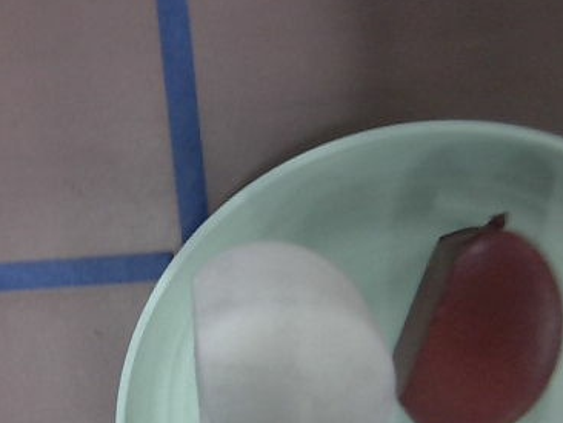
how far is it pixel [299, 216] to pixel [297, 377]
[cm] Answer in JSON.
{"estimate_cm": 9.9}
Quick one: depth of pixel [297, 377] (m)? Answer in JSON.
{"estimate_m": 0.134}
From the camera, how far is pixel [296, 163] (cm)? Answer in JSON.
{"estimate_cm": 21.1}
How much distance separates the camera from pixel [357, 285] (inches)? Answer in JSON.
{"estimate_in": 9.4}
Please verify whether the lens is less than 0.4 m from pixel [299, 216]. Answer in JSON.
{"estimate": true}
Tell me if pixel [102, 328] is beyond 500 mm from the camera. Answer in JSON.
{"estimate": false}
